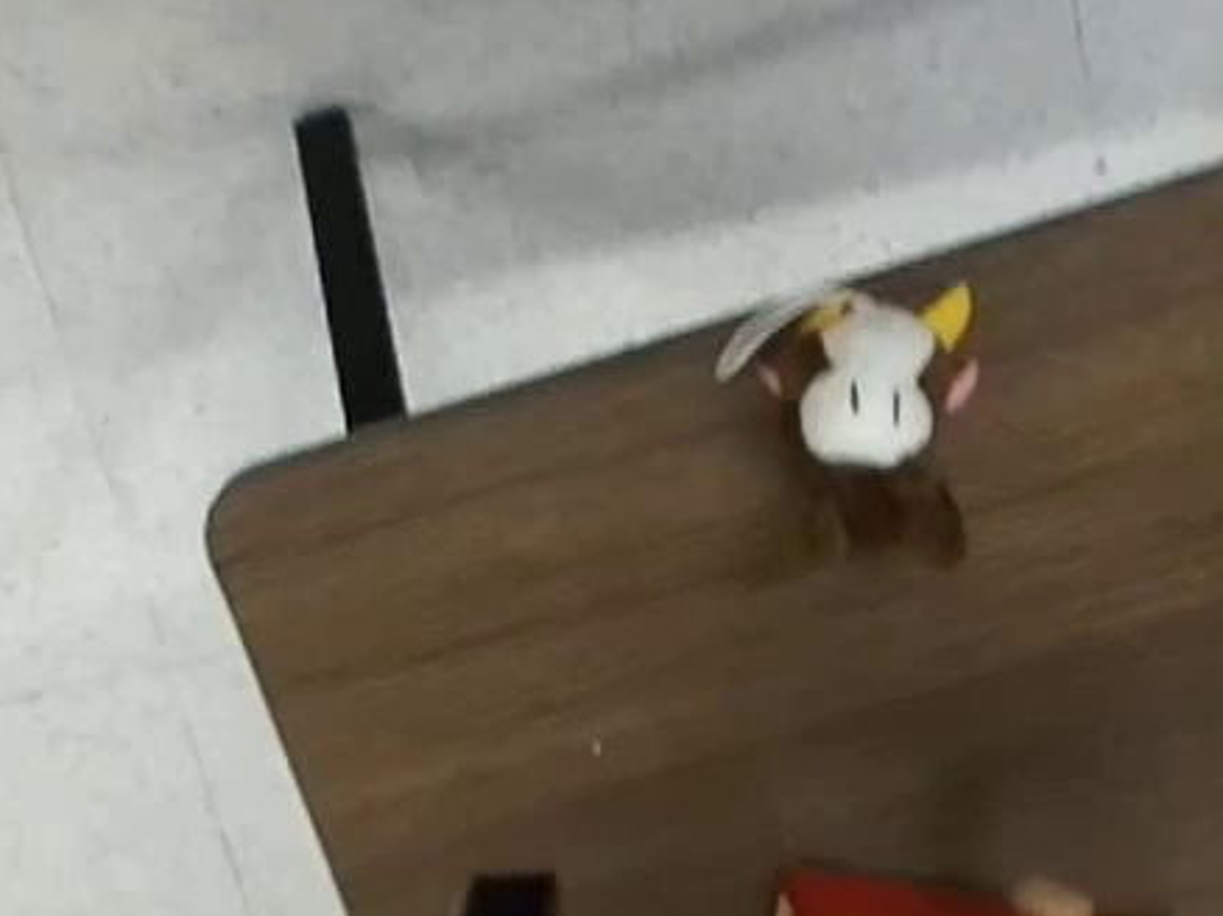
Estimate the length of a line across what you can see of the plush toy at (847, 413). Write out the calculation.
Real size ≈ 6.7 cm
Edge pixels: (845, 288), (851, 554)
Size in the image = √((851 − 845)² + (554 − 288)²) = 266 px
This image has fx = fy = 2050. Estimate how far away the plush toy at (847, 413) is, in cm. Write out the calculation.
Depth = focal length × real size / size in the image = 2050 × 6.7 / 266 = 51.6 cm
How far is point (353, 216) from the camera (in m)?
1.069
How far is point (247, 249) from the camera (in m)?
1.188
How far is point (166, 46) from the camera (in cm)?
115.6
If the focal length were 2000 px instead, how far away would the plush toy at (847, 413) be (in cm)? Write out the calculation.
Depth = focal length × real size / size in the image = 2000 × 6.7 / 266 = 50.4 cm
